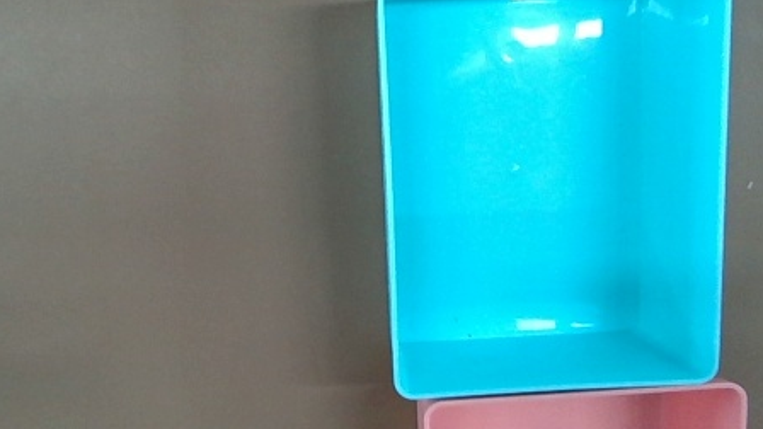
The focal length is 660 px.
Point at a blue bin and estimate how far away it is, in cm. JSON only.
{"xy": [557, 75], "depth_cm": 55.6}
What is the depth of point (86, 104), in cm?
57.2
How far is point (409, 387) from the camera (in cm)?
50.9
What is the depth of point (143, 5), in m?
0.558
